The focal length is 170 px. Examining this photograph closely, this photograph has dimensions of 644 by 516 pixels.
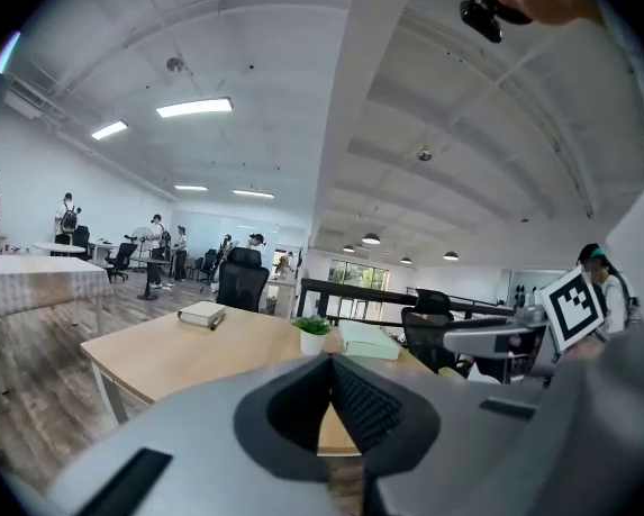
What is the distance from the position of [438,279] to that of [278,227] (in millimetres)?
6506

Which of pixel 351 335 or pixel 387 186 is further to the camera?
pixel 387 186

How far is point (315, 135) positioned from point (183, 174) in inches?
193.68

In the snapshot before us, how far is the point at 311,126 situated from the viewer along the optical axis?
2810 millimetres

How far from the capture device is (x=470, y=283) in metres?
4.819

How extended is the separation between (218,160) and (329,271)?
5.490 metres

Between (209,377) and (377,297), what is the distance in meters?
1.049

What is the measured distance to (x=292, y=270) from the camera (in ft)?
18.747

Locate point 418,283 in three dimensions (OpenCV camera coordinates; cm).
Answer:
(419.9, 108.4, 666.6)

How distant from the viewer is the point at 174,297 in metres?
2.809

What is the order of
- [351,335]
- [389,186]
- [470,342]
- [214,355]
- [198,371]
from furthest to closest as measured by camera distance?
[389,186]
[351,335]
[214,355]
[198,371]
[470,342]

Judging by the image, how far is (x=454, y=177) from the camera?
3.087 meters

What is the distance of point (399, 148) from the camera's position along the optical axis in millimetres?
2906

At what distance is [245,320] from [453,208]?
228.05 inches

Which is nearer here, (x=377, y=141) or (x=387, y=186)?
(x=377, y=141)

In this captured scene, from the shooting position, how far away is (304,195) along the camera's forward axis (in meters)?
5.561

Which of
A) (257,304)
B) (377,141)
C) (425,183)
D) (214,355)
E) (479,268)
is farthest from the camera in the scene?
(479,268)

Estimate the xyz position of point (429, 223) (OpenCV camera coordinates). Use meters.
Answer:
(3.835, -1.294, 5.392)

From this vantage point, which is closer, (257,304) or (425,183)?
(257,304)

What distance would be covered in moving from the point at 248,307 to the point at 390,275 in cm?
720.3

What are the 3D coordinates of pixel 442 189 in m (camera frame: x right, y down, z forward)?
(3.024, -1.788, 3.614)

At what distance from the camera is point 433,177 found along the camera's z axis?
3.297 m

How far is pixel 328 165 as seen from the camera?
164.5 centimetres
